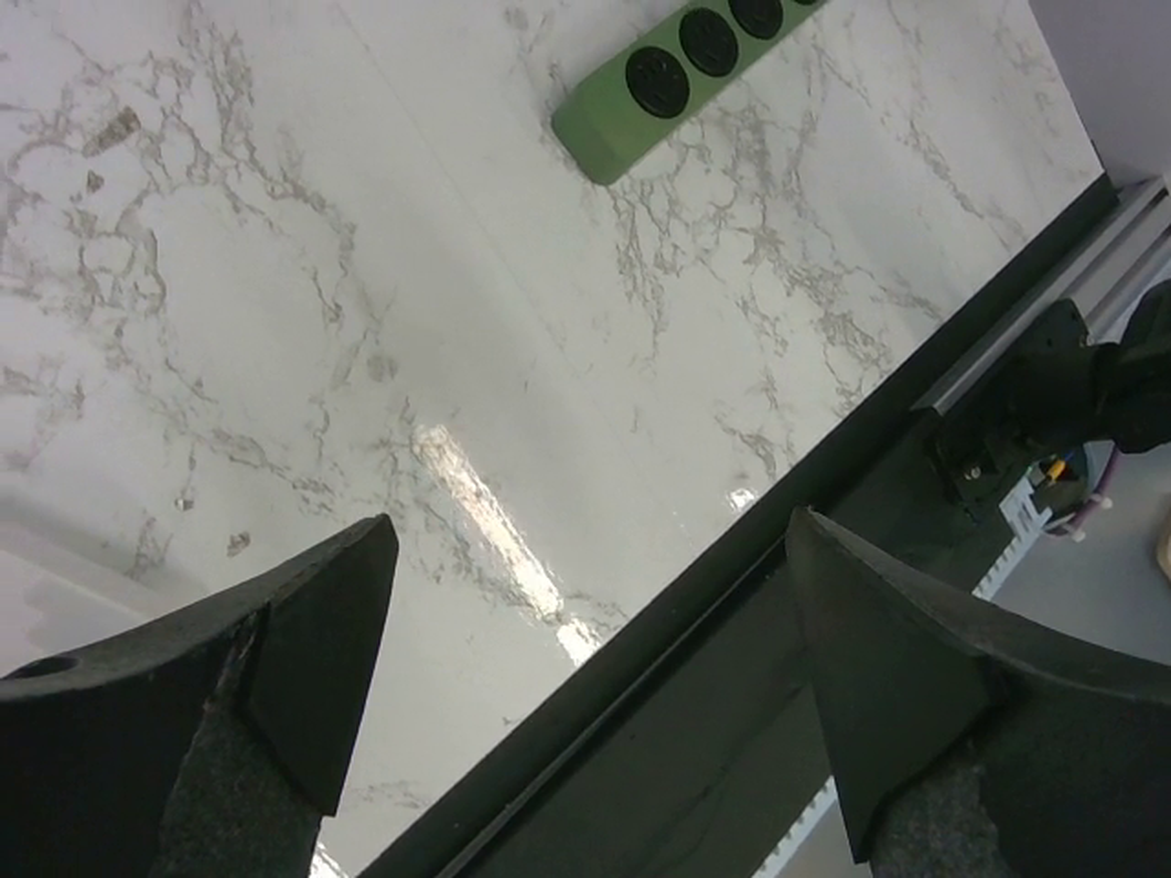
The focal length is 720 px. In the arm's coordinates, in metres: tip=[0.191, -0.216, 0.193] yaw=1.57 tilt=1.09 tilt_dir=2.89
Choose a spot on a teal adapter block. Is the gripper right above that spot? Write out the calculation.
Teal adapter block: pixel (655, 83)
Going straight down, the gripper lands at: (416, 542)
Error right in the picture ≈ 0.103 m
Error up in the picture ≈ 0.226 m
Picture right, in the arm's axes = (cos(yaw), sin(yaw)) = (cos(1.57), sin(1.57)) = (0.001, 1.000)
Picture up, in the arm's axes = (-sin(yaw), cos(yaw)) = (-1.000, 0.001)
Move = error right × picture right + error up × picture up = 0.103 × (0.001, 1.000) + 0.226 × (-1.000, 0.001) = (-0.226, 0.103) m
Goal = tip + move = (0.191, -0.216) + (-0.226, 0.103) = (-0.035, -0.113) m
Distance to move = √((-0.226)² + 0.103²) = 0.248 m
Lined up (within 0.02 m)? 0.248 ≥ 0.02, so no
